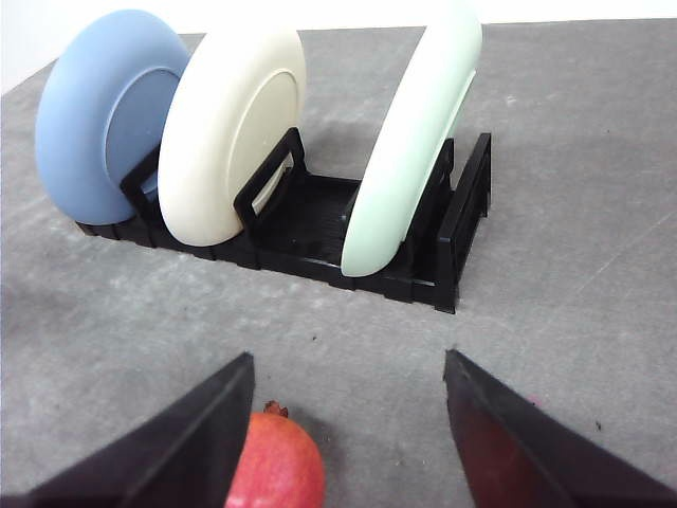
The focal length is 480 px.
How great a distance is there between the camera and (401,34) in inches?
26.94

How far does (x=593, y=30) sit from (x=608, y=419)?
501mm

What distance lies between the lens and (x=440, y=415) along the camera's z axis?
306 millimetres

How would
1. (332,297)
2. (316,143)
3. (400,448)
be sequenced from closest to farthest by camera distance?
1. (400,448)
2. (332,297)
3. (316,143)

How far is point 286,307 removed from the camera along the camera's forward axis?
39.1cm

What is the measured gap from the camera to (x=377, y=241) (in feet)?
0.936

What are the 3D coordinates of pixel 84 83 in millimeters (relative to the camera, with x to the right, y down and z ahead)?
(-195, -126, 356)

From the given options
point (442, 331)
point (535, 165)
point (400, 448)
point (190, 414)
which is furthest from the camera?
point (535, 165)

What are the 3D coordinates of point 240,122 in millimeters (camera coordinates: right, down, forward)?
(-74, -90, 331)

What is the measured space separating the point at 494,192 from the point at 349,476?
272mm

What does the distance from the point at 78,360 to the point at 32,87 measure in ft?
2.187

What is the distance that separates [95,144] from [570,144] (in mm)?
419

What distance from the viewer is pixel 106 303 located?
17.06 inches

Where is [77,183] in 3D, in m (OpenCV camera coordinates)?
(-0.218, -0.056, 0.389)

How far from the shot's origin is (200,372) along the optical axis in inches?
14.31

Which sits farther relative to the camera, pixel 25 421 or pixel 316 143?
pixel 316 143

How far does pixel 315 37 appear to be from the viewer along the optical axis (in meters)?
0.736

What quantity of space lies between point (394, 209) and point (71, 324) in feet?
1.059

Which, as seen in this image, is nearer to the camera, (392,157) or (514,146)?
(392,157)

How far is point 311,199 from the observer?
471 millimetres

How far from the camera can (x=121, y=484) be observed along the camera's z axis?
70 mm

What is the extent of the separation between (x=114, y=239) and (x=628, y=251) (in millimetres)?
471
